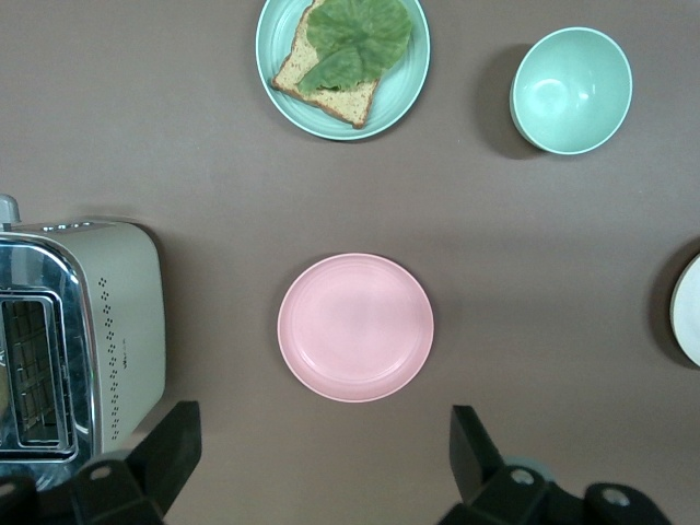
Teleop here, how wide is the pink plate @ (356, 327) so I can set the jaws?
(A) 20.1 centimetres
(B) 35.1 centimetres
A
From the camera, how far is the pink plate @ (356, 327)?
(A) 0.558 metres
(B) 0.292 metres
A
